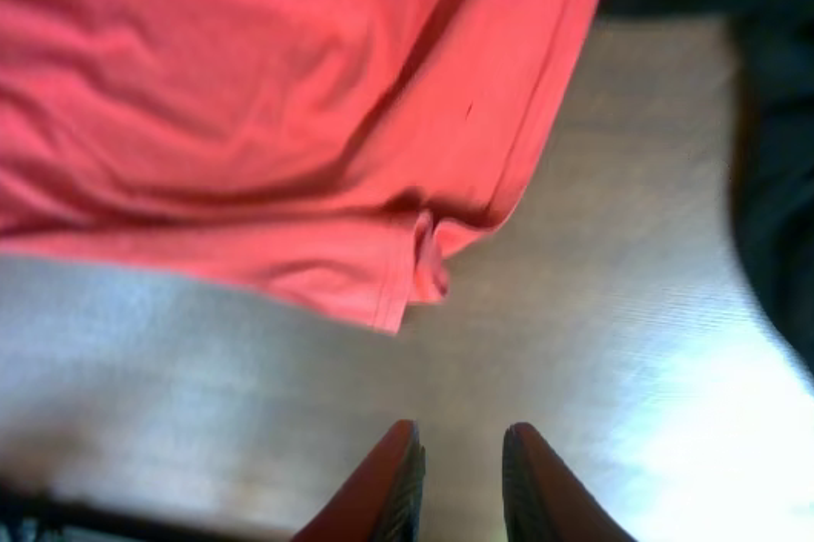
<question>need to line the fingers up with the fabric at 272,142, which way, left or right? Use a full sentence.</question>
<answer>For alignment with the fabric at 272,142, the direction of travel is left.</answer>
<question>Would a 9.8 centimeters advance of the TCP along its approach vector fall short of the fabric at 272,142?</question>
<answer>Yep</answer>
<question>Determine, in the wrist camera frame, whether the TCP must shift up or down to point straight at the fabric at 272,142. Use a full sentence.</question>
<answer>For the fingers to point right at the fabric at 272,142, the wrist-cam view says move up.</answer>
